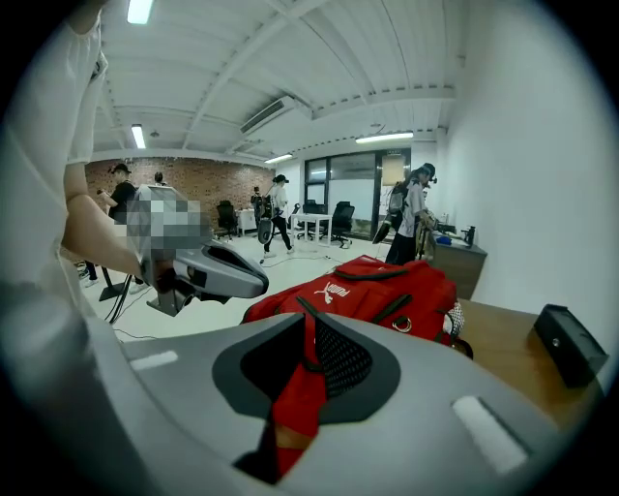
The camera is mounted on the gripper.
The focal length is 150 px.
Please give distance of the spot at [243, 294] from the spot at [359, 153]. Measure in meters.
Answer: 4.71 m
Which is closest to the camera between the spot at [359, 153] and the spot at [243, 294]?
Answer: The spot at [243, 294]
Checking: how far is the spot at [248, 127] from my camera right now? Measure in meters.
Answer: 2.35 m
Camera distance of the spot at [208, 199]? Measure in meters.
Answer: 3.90 m
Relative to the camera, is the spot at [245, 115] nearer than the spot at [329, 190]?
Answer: Yep
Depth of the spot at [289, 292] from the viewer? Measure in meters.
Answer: 0.37 m
